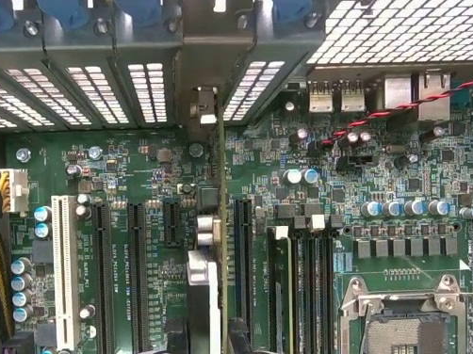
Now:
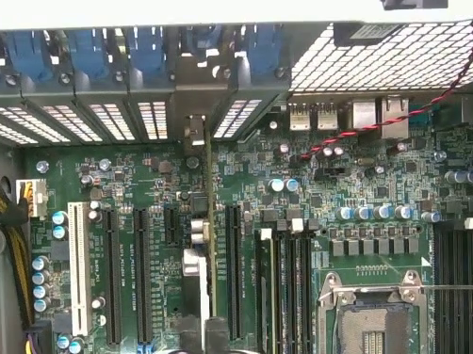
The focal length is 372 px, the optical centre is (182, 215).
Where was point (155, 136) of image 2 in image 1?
[153, 119]
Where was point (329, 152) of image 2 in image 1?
[354, 137]
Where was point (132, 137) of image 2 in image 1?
[126, 120]
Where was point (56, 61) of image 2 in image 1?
[19, 6]
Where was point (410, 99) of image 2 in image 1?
[452, 74]
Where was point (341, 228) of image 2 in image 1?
[367, 226]
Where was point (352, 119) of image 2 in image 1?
[383, 98]
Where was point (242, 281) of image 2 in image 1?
[253, 286]
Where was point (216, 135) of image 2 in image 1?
[224, 115]
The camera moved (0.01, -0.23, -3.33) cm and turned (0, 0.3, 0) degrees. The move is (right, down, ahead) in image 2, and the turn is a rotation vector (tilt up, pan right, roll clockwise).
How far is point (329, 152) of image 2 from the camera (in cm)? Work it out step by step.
Match in image 1: (354, 137)
Lens distortion: small
Without the rotation = (354, 137) rotated by (0, -0.3, 0) degrees = (352, 137)
Disparity in x = 352 - 329 = 23 px
Pixels from centre = 352 - 182 = 170 px
Depth = (focal length × move right - pixels from centre × move ahead) / disparity = (372 × 0.01 - 170 × (-3.33)) / 23 = (3.72 - (-566.1)) / 23 = 569.82 / 23 = 24.8 cm
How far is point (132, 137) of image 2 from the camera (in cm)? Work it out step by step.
Match in image 1: (126, 120)
Lens distortion: small
Without the rotation = (126, 120) rotated by (0, -0.3, 0) degrees = (124, 120)
Disparity in y = 120 - 137 = -17 px
Pixels from centre = 120 - 215 = -95 px
Depth = (focal length × move down - pixels from centre × move ahead) / disparity = (372 × (-0.23) - (-95) × (-3.33)) / (-17) = (-85.56 - 316.35) / (-17) = -401.91 / (-17) = 23.6 cm
